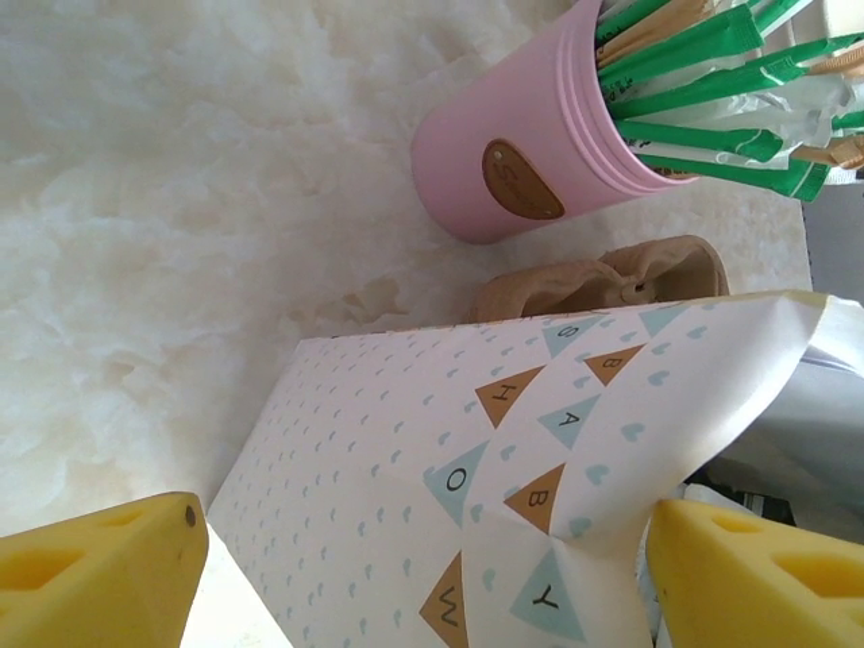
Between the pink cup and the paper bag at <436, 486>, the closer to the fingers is the paper bag.
